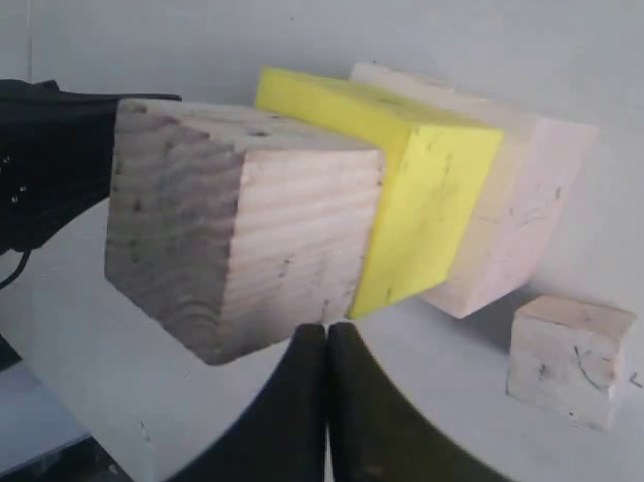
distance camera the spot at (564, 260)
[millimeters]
Roughly 240 millimeters.
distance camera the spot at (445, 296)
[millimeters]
Roughly 193 millimeters.
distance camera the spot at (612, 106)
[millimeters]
Roughly 218 millimeters.
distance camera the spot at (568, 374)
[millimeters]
Roughly 209 millimeters.
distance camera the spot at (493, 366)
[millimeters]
Roughly 271 millimeters.
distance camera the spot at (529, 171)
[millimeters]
Roughly 176 millimeters.
